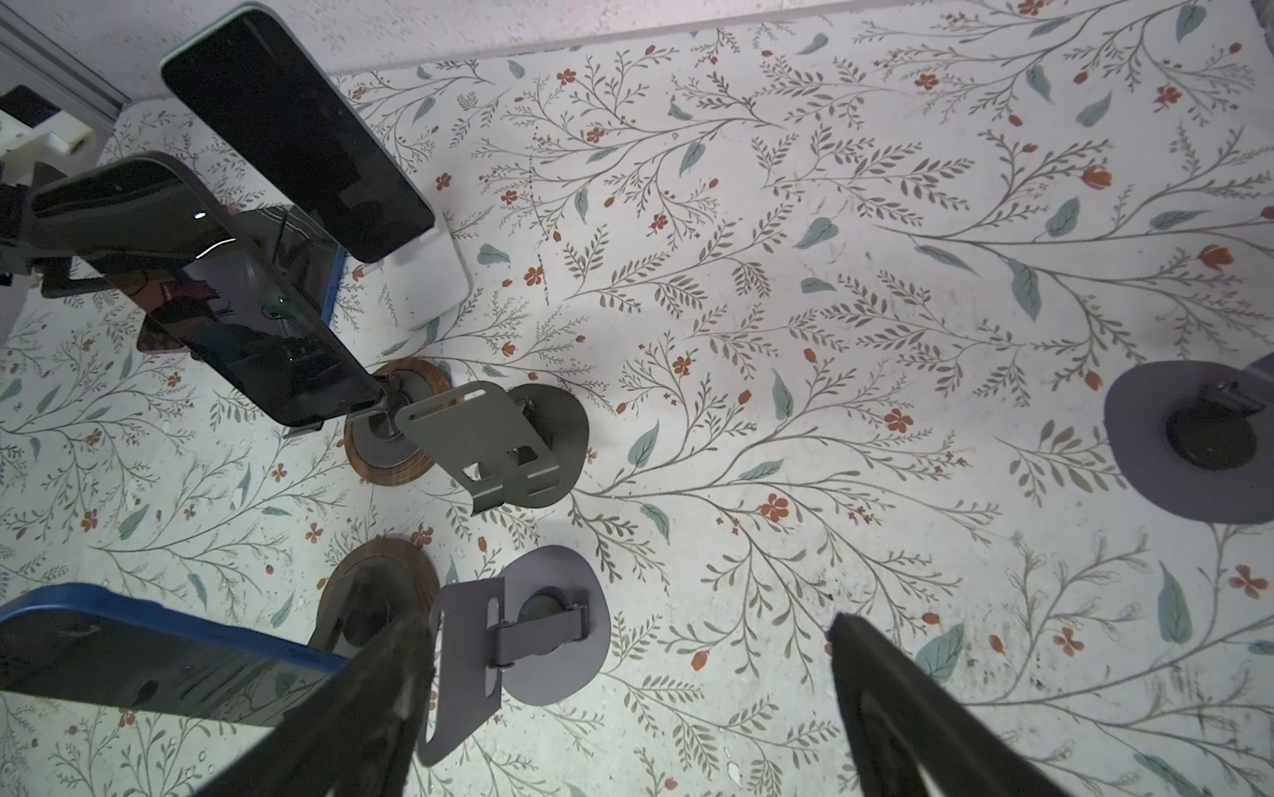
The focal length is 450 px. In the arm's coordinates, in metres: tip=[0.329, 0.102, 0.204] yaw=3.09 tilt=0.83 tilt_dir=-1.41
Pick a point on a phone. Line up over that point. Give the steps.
Phone: pixel (245, 76)
Spot straight below the gripper: (701, 584)
Gap right in the picture ≈ -0.225 m
Gap up in the picture ≈ 0.255 m
Picture right, in the arm's axes = (cos(yaw), sin(yaw)) = (cos(3.09), sin(3.09)) = (-0.999, 0.052)
Picture up, in the arm's axes = (-sin(yaw), cos(yaw)) = (-0.052, -0.999)
Move = gap right * picture right + gap up * picture up = -0.225 * (-0.999, 0.052) + 0.255 * (-0.052, -0.999) = (0.212, -0.266) m
Target = tip + move = (0.329, 0.102) + (0.212, -0.266) = (0.541, -0.164) m
Distance to move = sqrt(0.212^2 + (-0.266)^2) = 0.340 m
Lined up already (within 0.02 m)? 0.340 >= 0.02, so no
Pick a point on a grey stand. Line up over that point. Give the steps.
Grey stand: pixel (506, 441)
Spot straight below the gripper: (701, 584)
Gap right in the picture ≈ -0.095 m
Gap up in the picture ≈ 0.071 m
Picture right, in the arm's axes = (cos(yaw), sin(yaw)) = (cos(3.09), sin(3.09)) = (-0.999, 0.052)
Picture up, in the arm's axes = (-sin(yaw), cos(yaw)) = (-0.052, -0.999)
Move = gap right * picture right + gap up * picture up = -0.095 * (-0.999, 0.052) + 0.071 * (-0.052, -0.999) = (0.091, -0.076) m
Target = tip + move = (0.329, 0.102) + (0.091, -0.076) = (0.420, 0.026) m
Distance to move = sqrt(0.091^2 + (-0.076)^2) = 0.119 m
Lined up already (within 0.02 m)? 0.119 >= 0.02, so no
